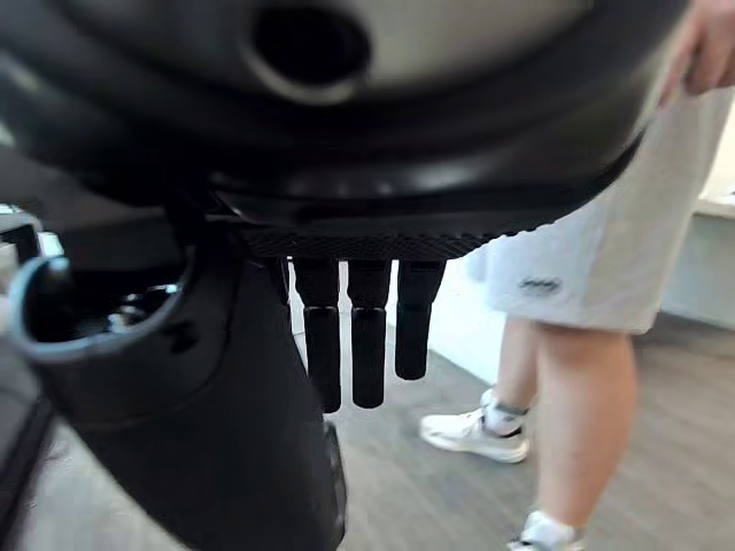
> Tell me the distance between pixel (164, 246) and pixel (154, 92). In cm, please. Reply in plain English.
Pixel (154, 92) lies at a distance from pixel (164, 246) of about 2 cm.
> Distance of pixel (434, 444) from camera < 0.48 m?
No
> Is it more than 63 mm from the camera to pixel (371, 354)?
Yes
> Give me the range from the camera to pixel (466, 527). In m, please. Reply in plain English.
The distance from the camera to pixel (466, 527) is 0.69 m.
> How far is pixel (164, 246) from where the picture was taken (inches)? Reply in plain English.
From the lens, pixel (164, 246) is about 2 in away.
